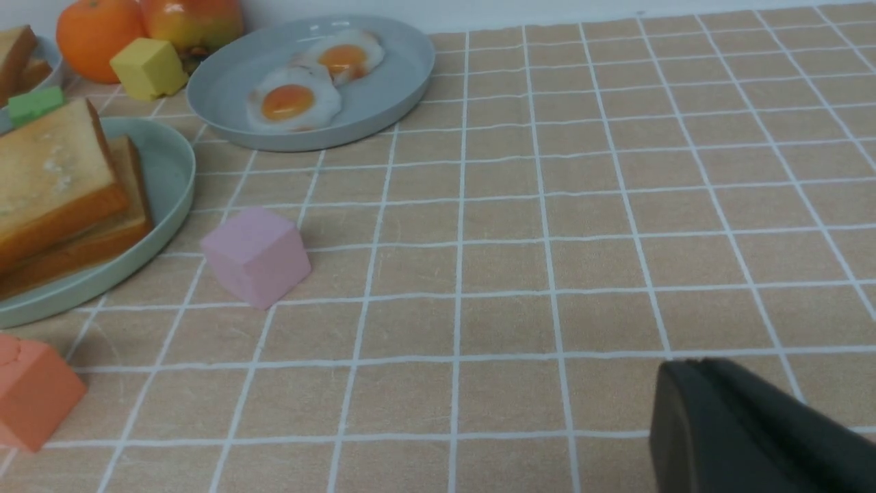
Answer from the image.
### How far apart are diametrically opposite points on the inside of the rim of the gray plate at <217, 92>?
16.3 centimetres

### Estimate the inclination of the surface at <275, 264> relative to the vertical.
0 degrees

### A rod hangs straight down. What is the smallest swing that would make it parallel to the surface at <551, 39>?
90 degrees

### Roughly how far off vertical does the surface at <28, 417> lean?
0 degrees

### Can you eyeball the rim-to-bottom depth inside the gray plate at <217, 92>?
1.9 centimetres

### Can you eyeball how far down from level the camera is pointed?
42 degrees

